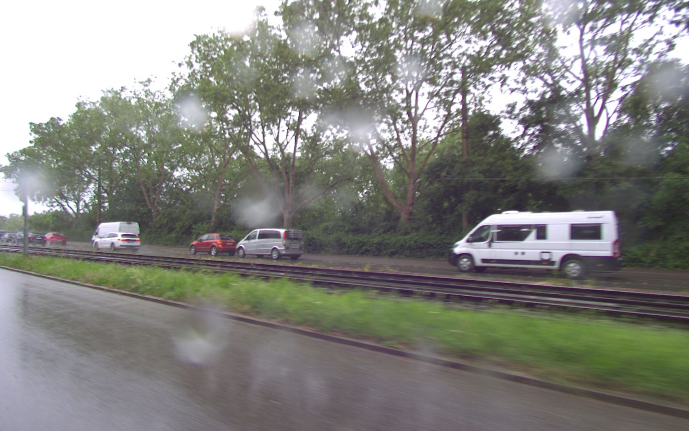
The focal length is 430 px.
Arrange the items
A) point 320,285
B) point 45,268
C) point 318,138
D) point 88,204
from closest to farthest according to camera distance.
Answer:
point 320,285, point 45,268, point 318,138, point 88,204

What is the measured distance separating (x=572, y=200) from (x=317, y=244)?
16427 mm

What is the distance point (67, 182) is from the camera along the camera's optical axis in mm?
51195

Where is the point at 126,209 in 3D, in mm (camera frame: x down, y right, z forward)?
(-625, -24223, 46924)

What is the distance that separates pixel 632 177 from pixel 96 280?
2376 cm

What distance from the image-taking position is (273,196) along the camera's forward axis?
36.1 m

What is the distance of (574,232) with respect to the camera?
636 inches

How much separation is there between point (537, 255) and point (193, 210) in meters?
35.0

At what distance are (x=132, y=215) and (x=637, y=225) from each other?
44930 millimetres

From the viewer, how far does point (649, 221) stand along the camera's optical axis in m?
20.2

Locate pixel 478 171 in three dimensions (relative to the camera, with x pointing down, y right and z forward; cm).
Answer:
(-264, 823, 2681)

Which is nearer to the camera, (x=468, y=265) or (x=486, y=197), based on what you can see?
(x=468, y=265)

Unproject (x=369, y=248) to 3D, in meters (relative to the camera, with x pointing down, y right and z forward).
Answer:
(2.12, 1.66, 28.66)

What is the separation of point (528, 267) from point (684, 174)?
9130mm

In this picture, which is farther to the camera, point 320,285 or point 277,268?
point 277,268

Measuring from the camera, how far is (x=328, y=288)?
1103cm

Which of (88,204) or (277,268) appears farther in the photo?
(88,204)

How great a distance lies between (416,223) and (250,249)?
456 inches

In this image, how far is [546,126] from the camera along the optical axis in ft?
73.9

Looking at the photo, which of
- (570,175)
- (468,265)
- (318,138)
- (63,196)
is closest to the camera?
(468,265)

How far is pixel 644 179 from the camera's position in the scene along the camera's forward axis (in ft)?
70.8

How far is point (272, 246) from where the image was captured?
25898 millimetres

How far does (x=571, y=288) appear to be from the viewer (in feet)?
33.8
